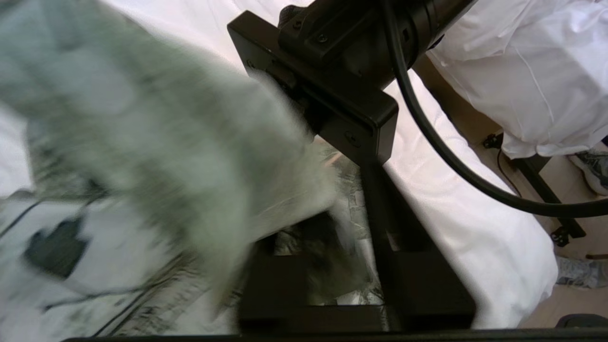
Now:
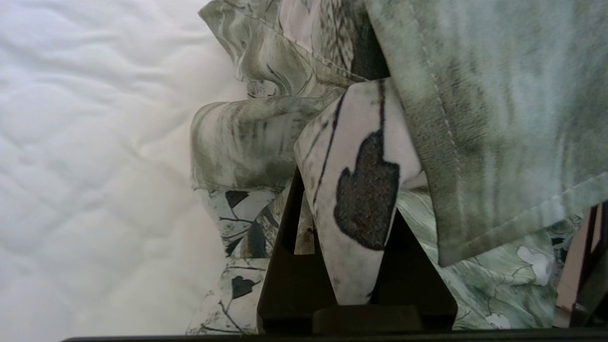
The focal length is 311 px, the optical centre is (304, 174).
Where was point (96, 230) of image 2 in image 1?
out of view
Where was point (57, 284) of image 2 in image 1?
out of view
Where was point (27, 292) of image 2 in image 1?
out of view
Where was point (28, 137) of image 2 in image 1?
out of view
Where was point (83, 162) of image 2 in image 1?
out of view
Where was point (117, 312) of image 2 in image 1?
out of view
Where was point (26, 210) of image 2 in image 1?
out of view
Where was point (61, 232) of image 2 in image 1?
out of view
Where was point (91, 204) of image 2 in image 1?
out of view
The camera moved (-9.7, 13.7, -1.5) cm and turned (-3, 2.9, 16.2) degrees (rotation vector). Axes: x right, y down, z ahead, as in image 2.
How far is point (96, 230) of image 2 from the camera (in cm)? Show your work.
In image 1: out of view, so can't triangulate
Estimated depth ~ 25.0 cm
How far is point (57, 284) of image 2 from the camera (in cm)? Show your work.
In image 1: out of view, so can't triangulate
Estimated depth ~ 22.9 cm
